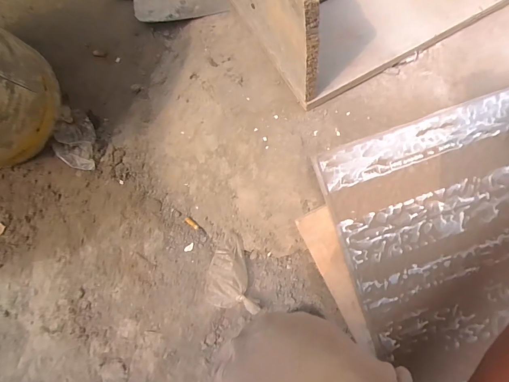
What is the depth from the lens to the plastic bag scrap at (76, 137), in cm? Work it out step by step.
Opposite edges: (74, 109), (74, 168)
Real size parallel to the image plane ≈ 12.1 cm
Size in the image = 168 − 109 = 59 px
Focal length ≈ 320 px
Depth = focal length × real size / size in the image = 320 × 12.1 / 59 = 65.6 cm
